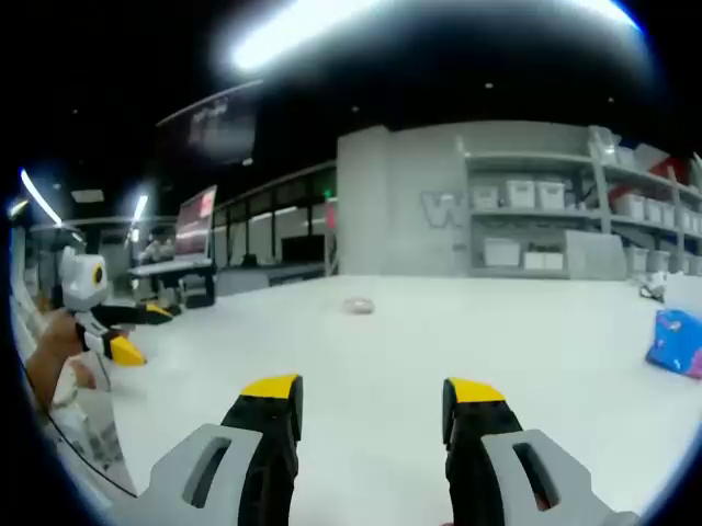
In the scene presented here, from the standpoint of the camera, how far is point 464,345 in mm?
313

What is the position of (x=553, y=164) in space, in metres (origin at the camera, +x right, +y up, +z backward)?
(1.947, 1.124, -1.652)

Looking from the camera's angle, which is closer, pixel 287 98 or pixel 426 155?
pixel 287 98

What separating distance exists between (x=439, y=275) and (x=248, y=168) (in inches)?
158.03

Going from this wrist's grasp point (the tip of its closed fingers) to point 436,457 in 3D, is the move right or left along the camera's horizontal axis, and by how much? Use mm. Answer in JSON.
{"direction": "right", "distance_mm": 37}

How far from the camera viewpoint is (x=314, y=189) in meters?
3.824

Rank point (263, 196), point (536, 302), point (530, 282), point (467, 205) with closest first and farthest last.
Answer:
point (536, 302) → point (530, 282) → point (467, 205) → point (263, 196)

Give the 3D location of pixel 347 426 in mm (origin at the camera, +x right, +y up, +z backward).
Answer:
(-16, -128, -161)

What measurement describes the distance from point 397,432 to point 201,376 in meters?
0.236

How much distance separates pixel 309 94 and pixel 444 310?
9.481 ft

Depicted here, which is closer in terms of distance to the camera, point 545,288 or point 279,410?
point 279,410

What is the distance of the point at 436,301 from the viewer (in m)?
0.606

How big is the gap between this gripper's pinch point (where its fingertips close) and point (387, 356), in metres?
0.182

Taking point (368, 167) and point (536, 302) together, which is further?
point (368, 167)

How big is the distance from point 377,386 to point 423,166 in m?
3.001

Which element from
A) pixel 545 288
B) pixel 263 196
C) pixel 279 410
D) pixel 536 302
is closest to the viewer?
pixel 279 410

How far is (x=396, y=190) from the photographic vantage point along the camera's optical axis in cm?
289.6

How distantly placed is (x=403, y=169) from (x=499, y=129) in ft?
4.811

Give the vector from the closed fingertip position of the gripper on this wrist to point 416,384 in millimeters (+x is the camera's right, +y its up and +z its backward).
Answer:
(41, -64, -97)

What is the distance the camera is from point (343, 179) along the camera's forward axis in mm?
2937

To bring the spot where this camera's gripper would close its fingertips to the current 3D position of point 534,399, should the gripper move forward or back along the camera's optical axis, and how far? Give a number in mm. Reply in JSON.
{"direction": "forward", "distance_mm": 29}

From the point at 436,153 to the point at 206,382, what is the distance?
314.9cm

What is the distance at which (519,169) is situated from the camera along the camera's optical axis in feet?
6.492

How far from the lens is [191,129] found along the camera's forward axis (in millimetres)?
553

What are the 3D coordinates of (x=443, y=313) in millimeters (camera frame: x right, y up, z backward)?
(169, -92, -489)

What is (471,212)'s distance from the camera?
6.478 ft

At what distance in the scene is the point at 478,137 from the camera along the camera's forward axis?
7.842 feet
